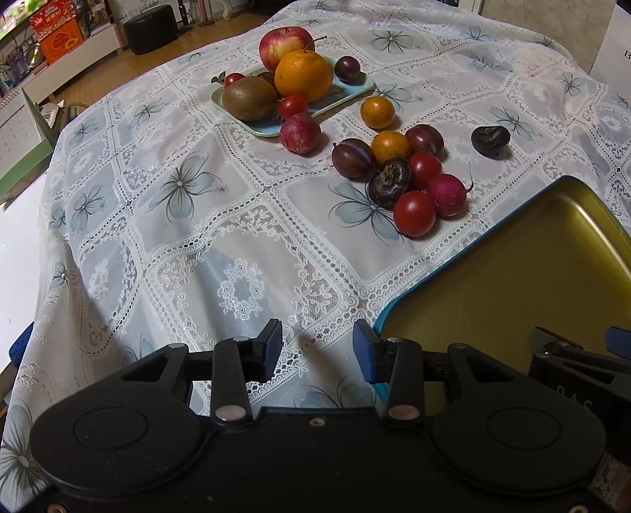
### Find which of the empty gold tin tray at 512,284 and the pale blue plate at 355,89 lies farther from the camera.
the pale blue plate

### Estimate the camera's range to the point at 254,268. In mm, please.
201 mm

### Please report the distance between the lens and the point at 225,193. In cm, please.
23.9 cm

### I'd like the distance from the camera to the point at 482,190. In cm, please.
23.4 cm

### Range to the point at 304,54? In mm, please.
263 mm

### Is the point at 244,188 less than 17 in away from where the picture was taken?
yep

